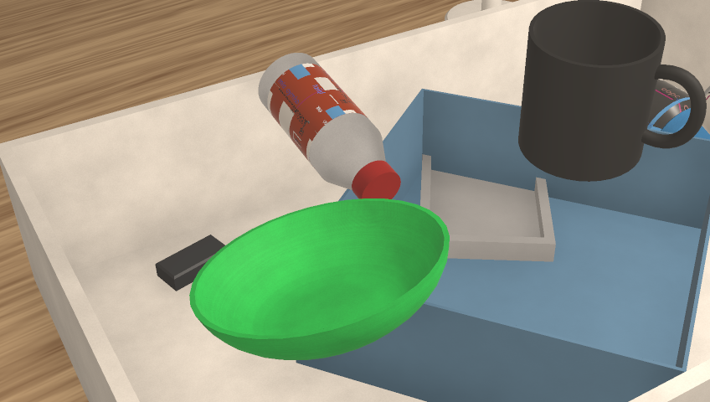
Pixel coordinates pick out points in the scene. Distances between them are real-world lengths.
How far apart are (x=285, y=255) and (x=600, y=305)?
0.771 feet

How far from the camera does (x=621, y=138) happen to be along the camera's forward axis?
2.050 feet

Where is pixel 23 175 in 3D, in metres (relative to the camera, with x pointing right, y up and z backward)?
(-0.214, 0.016, -0.585)

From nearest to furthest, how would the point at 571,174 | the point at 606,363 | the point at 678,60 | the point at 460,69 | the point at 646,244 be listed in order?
1. the point at 606,363
2. the point at 571,174
3. the point at 646,244
4. the point at 460,69
5. the point at 678,60

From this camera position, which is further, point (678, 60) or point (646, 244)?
point (678, 60)

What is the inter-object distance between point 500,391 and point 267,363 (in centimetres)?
15.8

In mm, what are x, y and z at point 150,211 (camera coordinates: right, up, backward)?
(-157, -8, -697)

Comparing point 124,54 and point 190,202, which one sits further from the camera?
point 124,54

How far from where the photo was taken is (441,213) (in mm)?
727

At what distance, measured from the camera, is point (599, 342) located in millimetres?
610

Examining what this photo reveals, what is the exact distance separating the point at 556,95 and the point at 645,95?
0.060 meters

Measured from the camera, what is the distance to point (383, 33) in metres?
1.024

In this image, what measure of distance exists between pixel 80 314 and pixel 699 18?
60.1 centimetres

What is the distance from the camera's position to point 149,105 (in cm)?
65.6

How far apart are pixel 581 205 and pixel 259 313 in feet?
1.070

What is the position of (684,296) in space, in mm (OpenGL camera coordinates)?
(234, -68, -645)

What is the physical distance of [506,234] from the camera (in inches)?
27.66

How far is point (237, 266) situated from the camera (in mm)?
541

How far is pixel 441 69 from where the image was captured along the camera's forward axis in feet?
2.543

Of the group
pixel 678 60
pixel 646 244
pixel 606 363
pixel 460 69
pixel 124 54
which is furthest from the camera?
pixel 124 54

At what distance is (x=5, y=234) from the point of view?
733mm

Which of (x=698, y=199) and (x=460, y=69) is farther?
(x=460, y=69)

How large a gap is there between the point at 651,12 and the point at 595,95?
302 mm
